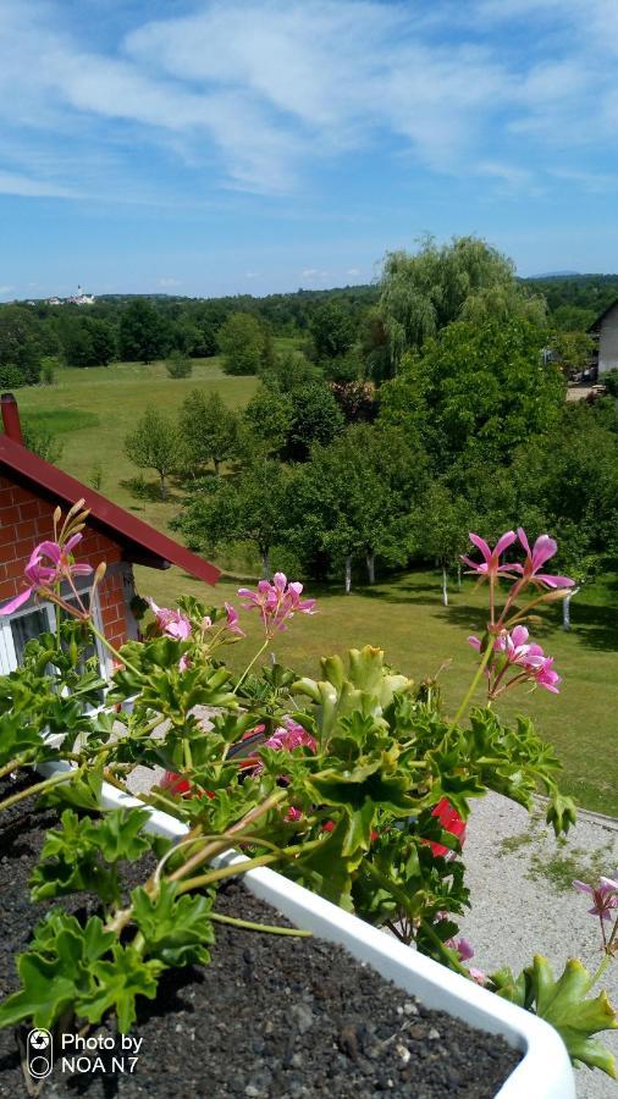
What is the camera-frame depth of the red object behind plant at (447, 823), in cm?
519.5
